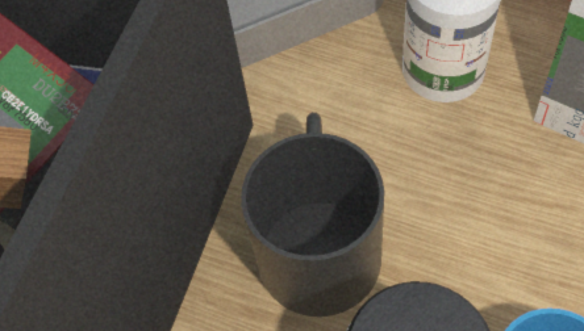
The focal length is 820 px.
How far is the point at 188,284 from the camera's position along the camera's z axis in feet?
1.905

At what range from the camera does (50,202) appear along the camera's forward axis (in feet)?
1.213

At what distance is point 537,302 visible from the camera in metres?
0.556

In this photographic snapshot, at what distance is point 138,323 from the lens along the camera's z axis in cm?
50.3

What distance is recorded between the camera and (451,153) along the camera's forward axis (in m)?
0.619

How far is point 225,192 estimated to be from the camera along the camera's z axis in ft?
2.015
